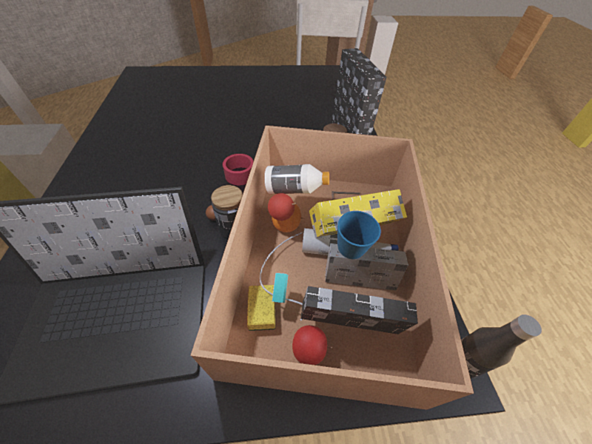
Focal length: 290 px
<question>Along the viewing direction, how far away is the block seen at (280, 288)?</question>
<answer>approx. 59.3 centimeters</answer>
<question>How far would I have to move to get from the jar seen at (226, 207) to the block seen at (280, 288) in a straight line?</question>
<answer>approx. 22.3 centimeters</answer>
<question>The cup seen at (357, 233) — depth?</question>
<answer>approx. 63.3 centimeters</answer>
<question>Please report the distance between the lens and the surface at (102, 389).</question>
<answer>approx. 52.9 centimeters</answer>
